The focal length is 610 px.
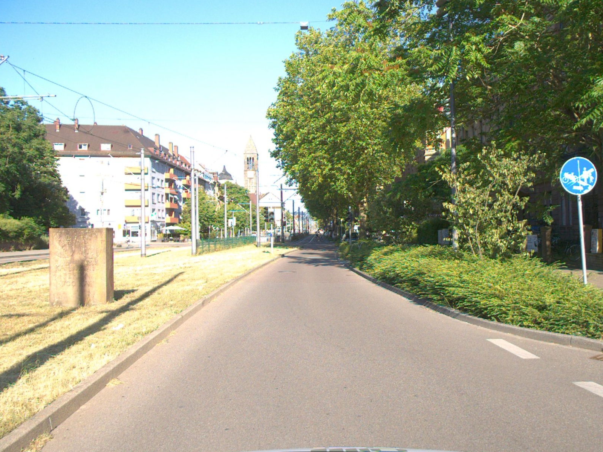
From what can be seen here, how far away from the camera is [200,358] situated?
7664 mm

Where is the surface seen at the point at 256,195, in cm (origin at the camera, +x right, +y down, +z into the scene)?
(-462, -297, 6287)

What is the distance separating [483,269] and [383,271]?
6.81m

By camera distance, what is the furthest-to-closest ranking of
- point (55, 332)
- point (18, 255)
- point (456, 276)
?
point (18, 255) → point (456, 276) → point (55, 332)

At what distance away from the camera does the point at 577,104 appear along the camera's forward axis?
1306 cm

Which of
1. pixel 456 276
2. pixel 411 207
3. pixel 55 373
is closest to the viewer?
pixel 55 373

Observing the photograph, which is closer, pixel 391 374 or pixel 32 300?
pixel 391 374

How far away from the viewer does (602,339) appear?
8.29 metres

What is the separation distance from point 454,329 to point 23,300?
1172 cm

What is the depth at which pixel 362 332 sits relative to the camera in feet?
31.4

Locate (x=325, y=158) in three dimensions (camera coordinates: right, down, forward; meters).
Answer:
(1.71, -4.66, 44.22)

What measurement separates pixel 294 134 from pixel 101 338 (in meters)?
36.0

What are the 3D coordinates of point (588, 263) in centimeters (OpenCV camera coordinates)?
(1009, 127, 2103)

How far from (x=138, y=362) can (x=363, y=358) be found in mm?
2697

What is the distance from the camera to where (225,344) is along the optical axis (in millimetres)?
8632

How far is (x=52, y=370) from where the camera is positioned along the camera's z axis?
6.65m

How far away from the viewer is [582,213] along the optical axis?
114 feet

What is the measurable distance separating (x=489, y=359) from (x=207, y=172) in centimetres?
3737

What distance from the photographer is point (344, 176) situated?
167 feet

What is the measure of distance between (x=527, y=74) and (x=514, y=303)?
18.6 ft

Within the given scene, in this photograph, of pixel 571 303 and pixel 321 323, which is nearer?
pixel 571 303

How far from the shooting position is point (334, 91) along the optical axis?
1993 centimetres

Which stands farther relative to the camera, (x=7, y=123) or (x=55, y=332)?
(x=7, y=123)
